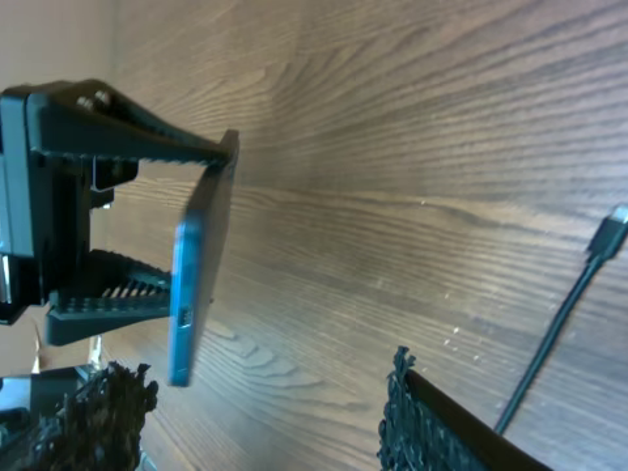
1. How big is the sideways gap from the hand to the phone at pixel (199,262), and which way? [meters]
0.024 left
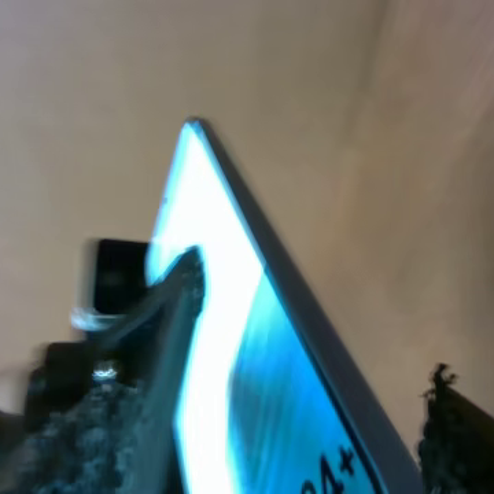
2. How big is the sideways gap from the hand to the slim rectangular blue-teal-screened phone at pixel (249,371), and which way? [meters]
0.009 left
